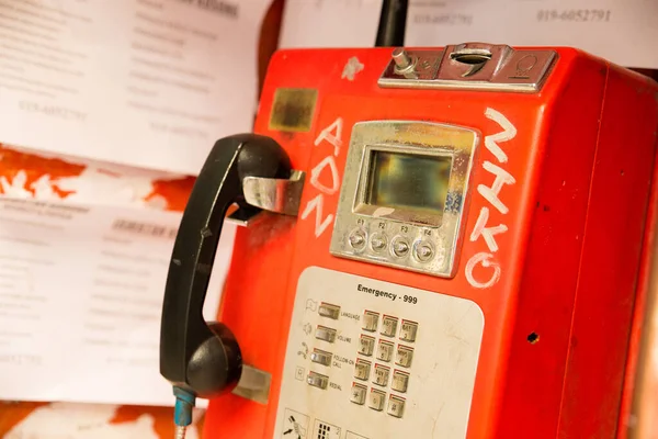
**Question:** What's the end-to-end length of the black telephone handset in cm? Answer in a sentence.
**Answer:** The overall length of the black telephone handset works out to 26.0 centimetres.

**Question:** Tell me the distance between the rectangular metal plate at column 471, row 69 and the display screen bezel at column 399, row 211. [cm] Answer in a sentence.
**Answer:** The vector from the rectangular metal plate at column 471, row 69 to the display screen bezel at column 399, row 211 has a length of 12.7 centimetres.

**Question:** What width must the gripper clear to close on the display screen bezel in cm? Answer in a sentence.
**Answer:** The physical width of the display screen bezel comes out to 7.5 centimetres.

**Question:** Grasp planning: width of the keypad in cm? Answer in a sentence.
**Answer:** The true width of the keypad is 4.3 centimetres.

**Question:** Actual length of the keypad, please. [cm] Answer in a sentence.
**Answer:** At full length, the keypad measures close to 7.6 centimetres.

